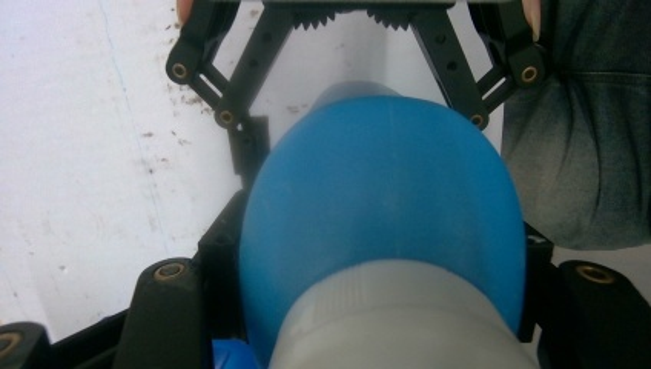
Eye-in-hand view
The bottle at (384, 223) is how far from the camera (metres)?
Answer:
0.068
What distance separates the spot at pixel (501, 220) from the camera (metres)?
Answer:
0.071
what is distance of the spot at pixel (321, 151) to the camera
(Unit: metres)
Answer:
0.071
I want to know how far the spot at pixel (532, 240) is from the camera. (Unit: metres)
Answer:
0.078
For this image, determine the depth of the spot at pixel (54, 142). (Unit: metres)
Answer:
0.288
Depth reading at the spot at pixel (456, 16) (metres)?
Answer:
0.239
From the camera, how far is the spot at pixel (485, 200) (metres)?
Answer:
0.071
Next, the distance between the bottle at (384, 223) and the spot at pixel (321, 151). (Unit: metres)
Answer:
0.020
